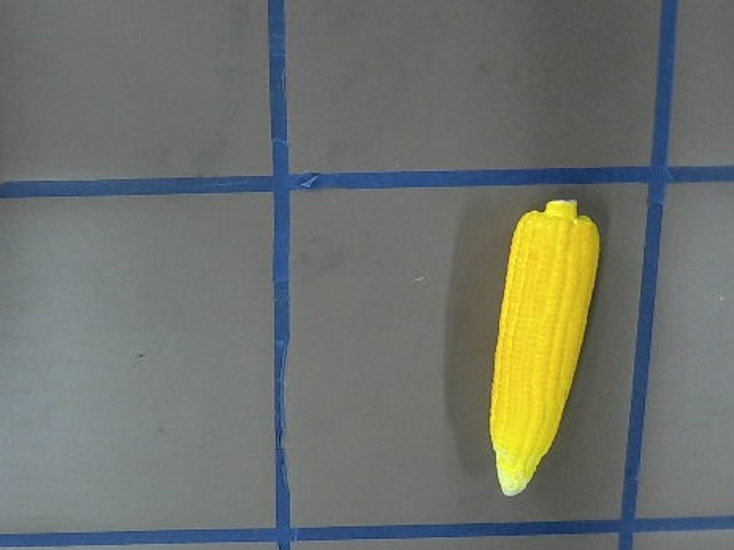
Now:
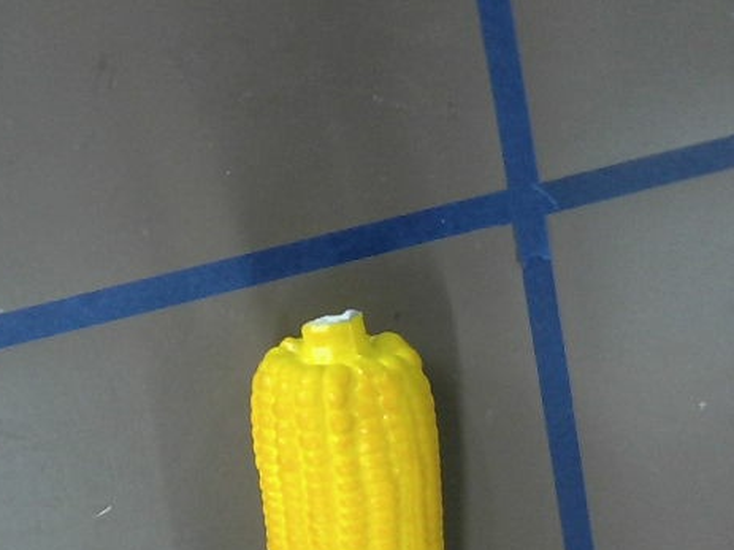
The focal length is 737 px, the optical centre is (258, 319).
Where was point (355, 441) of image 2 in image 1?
[568, 250]
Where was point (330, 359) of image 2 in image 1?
[561, 216]
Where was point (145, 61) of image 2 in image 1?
[500, 70]
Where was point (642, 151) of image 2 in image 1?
[719, 162]
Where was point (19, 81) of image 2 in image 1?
[443, 67]
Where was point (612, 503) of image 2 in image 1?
[665, 339]
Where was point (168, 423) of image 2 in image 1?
[462, 243]
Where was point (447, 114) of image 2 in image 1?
[630, 124]
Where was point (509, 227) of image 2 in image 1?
[647, 185]
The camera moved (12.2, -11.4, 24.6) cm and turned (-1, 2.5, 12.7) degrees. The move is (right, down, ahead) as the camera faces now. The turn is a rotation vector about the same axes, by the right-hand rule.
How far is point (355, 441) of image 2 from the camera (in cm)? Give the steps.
Same point in image 1: (568, 250)
Lens distortion: small
Without the rotation = (568, 250) rotated by (1, -2.5, -12.7) degrees = (508, 176)
Parallax in y = 176 - 441 = -265 px
Pixels from centre = 176 - 319 = -143 px
Depth = (focal length * move down - pixels from centre * move ahead) / parallax = (737 * (-11.4) - (-143) * 24.6) / (-265) = (-8401.8 - (-3517.8)) / (-265) = -4884 / (-265) = 18.4 cm
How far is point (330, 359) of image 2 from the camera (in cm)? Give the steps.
Same point in image 1: (561, 216)
Lens distortion: small
Without the rotation = (561, 216) rotated by (1, -2.5, -12.7) degrees = (494, 145)
Parallax in y = 145 - 359 = -214 px
Pixels from centre = 145 - 319 = -174 px
Depth = (focal length * move down - pixels from centre * move ahead) / parallax = (737 * (-11.4) - (-174) * 24.6) / (-214) = (-8401.8 - (-4280.4)) / (-214) = -4121.4 / (-214) = 19.3 cm
